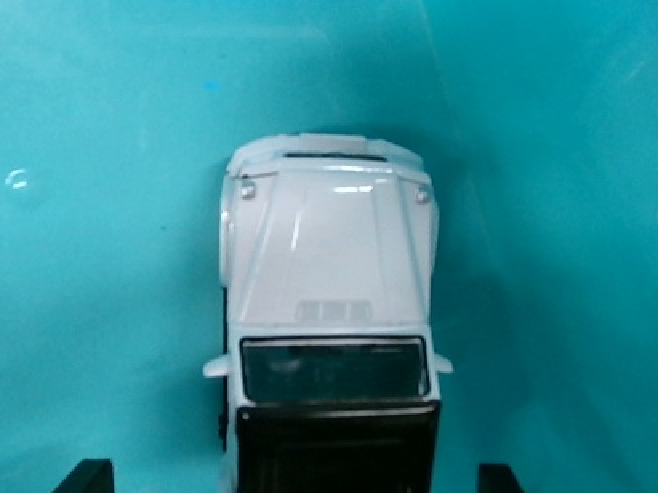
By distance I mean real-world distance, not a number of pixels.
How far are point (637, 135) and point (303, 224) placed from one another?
69mm

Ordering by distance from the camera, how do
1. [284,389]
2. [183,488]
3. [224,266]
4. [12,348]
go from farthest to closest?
[183,488] → [12,348] → [224,266] → [284,389]

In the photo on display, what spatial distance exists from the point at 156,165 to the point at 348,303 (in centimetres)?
6.7

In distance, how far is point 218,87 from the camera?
16.2cm

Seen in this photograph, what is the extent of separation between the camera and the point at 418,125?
172 millimetres

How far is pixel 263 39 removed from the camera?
160mm

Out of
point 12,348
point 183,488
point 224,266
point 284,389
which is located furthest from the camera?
point 183,488

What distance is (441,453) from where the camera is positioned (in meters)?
0.20

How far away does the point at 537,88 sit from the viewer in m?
0.13

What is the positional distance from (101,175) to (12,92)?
0.03 meters

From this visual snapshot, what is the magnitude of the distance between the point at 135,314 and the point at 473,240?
0.328 ft

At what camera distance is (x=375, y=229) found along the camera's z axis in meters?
0.14

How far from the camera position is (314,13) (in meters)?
0.16

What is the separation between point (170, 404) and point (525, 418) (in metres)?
0.11

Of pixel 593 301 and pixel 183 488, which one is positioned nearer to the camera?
pixel 593 301

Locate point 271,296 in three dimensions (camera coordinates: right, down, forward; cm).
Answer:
(-1.2, 1.1, 13.4)

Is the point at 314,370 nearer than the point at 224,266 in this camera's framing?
Yes

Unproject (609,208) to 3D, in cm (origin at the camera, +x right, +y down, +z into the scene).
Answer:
(5.6, -0.8, 12.3)

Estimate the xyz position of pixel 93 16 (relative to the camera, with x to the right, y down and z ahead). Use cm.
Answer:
(-5.8, -5.6, 15.3)

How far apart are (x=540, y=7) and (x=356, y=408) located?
8.7 cm

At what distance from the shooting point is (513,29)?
5.16 inches

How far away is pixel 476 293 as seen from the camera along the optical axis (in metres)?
0.19

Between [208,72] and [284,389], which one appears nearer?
[284,389]
